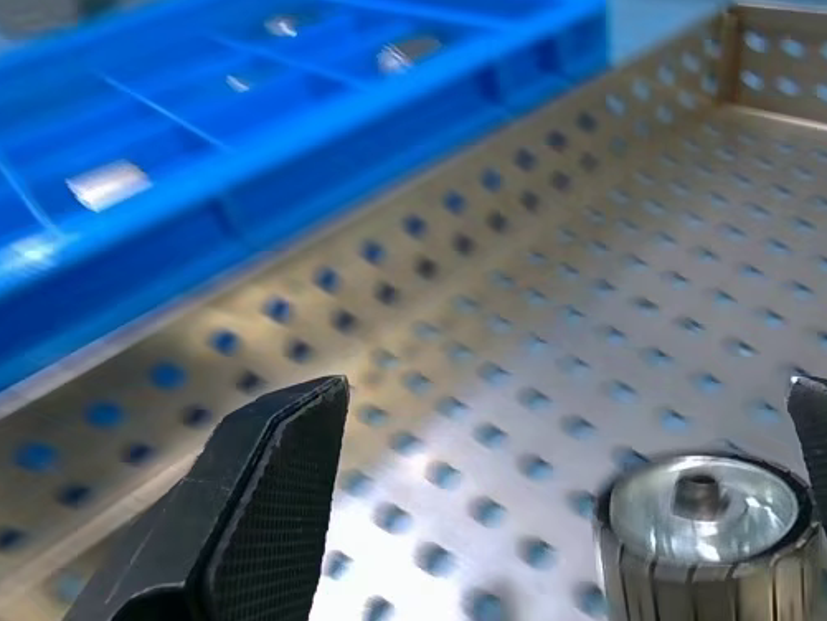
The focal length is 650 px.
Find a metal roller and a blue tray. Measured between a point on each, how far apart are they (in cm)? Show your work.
Metal roller: pixel (707, 537), depth ≈ 11.0 cm
Blue tray: pixel (160, 141), depth ≈ 24.7 cm
Gap across the image ≈ 19.6 cm
Depth gap = 24.7 − 11.0 = 13.7 cm
Total distance = √(gap across the image² + depth gap²) = √(19.6² + 13.7²) = 23.9 cm
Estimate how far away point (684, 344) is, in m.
0.175
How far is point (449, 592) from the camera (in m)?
0.133
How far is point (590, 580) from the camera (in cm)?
12.9
